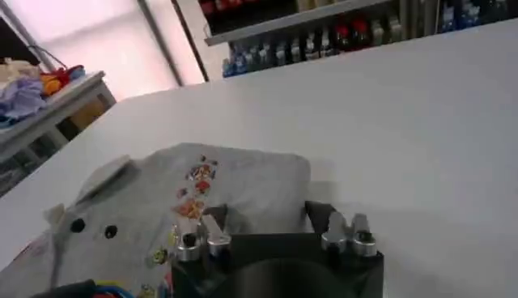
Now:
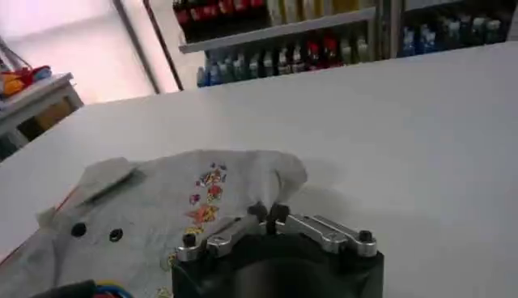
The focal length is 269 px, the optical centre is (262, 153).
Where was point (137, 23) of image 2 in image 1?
[160, 19]
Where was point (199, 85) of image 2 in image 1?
[224, 75]
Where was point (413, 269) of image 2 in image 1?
out of view
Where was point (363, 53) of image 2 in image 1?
[397, 33]
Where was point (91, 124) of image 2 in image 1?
[129, 118]
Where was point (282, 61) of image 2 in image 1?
[309, 48]
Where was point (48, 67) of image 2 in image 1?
[81, 66]
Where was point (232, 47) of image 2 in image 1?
[257, 36]
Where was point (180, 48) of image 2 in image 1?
[206, 40]
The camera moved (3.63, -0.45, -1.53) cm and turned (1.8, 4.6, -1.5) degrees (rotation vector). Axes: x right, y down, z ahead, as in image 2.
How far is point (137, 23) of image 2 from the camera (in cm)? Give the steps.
Same point in image 1: (160, 19)
Lens distortion: small
Without the rotation = (160, 19) rotated by (-1.8, -4.6, 1.5) degrees = (140, 22)
Parallax in x = 140 − 137 = 3 px, too small to triangulate
Depth ≈ 191.3 cm
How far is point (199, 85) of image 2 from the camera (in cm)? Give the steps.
Same point in image 1: (224, 75)
Lens distortion: small
Without the rotation = (224, 75) rotated by (-1.8, -4.6, 1.5) degrees = (204, 82)
Parallax in x = 204 − 199 = 5 px, too small to triangulate
Depth ≈ 139.2 cm
